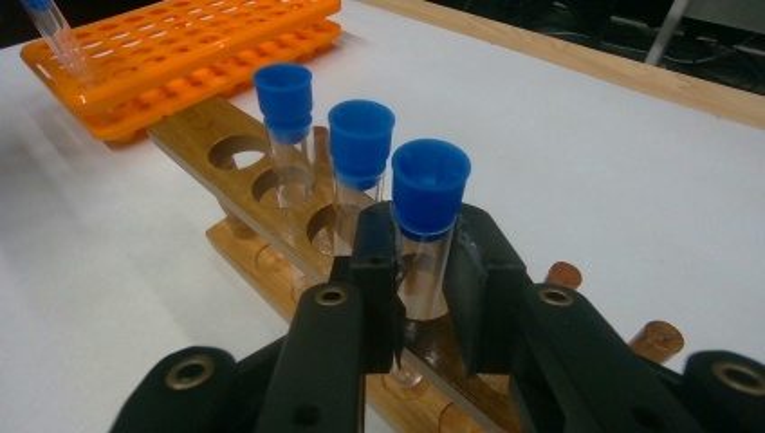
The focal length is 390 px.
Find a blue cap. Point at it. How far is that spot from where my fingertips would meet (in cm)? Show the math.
Where the fingertips would meet: pixel (412, 239), depth: about 11.2 cm
Blue cap: pixel (361, 119), depth: about 8.1 cm
Forward = object depth - fingertip depth = 8.1 - 11.2 = -3.1 cm
Right of the fingertips: about -1.3 cm
Down from the fingertips: about -2.6 cm
Distance = sqrt(forward^2 + right^2 + down^2) = sqrt((-3.1)^2 + (-1.3)^2 + (-2.6)^2) = 4.2 cm
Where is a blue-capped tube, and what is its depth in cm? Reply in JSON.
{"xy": [432, 163], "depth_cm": 7.1}
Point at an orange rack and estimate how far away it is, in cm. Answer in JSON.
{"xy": [179, 51], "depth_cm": 30.3}
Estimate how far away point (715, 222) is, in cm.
22.9
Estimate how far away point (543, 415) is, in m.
0.065
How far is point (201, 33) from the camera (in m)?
0.323
